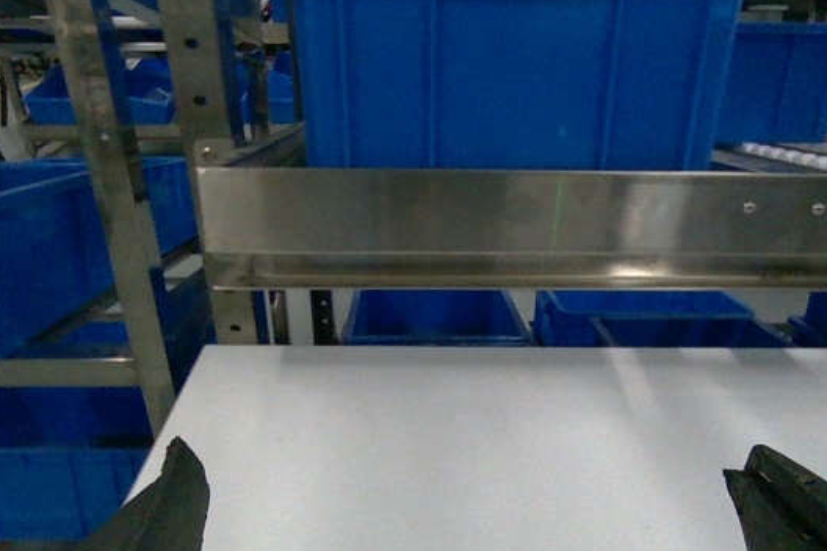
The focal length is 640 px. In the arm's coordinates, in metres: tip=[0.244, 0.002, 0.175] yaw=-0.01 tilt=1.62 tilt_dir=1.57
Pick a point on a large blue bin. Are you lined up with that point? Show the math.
Large blue bin: pixel (487, 61)
Going straight down, the gripper lands: below the picture
Offset right in the picture: about 0.042 m
Offset up in the picture: about 0.438 m
Picture right, in the arm's axes = (cos(yaw), sin(yaw)) = (cos(-0.01), sin(-0.01)) = (1.000, -0.010)
Picture up, in the arm's axes = (-sin(yaw), cos(yaw)) = (0.010, 1.000)
Move = offset right * picture right + offset up * picture up = 0.042 * (1.000, -0.010) + 0.438 * (0.010, 1.000) = (0.046, 0.438) m
New position = tip + move = (0.244, 0.002) + (0.046, 0.438) = (0.290, 0.440) m
Length of the move = sqrt(0.046^2 + 0.438^2) = 0.440 m
Lined up (within 0.02 m)? 0.440 >= 0.02, so no
